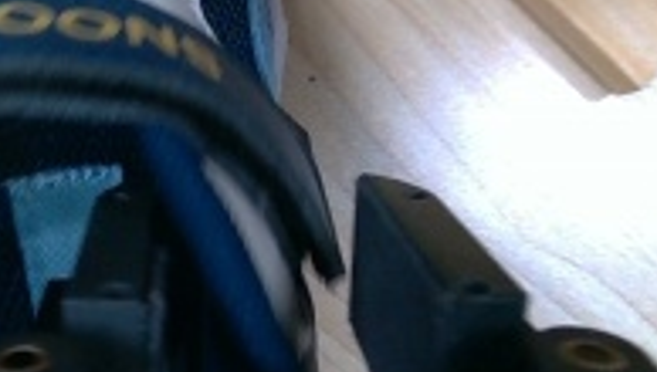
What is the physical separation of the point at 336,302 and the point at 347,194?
2.6 centimetres

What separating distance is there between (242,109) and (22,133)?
0.037 metres

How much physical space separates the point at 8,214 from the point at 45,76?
2.9 centimetres

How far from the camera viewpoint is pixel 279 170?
0.107m

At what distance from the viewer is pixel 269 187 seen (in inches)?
4.25

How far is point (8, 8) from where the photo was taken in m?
0.088

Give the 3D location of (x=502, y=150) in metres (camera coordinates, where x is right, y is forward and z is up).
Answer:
(0.041, 0.191, 0.009)

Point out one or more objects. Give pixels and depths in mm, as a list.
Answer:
- strap reading SNOOPY (28,32): 86 mm

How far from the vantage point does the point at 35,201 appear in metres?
0.107

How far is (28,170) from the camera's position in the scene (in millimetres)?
110

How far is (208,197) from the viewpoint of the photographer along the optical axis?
0.314 feet

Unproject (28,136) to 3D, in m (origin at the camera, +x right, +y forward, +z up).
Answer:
(-0.047, 0.109, 0.008)

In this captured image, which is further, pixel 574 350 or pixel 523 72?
pixel 523 72

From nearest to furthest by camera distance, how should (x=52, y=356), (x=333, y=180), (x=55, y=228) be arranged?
1. (x=52, y=356)
2. (x=55, y=228)
3. (x=333, y=180)

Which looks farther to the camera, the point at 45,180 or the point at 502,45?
the point at 502,45

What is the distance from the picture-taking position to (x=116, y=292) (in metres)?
0.071

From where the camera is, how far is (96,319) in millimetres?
69

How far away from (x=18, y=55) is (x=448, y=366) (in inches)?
2.36
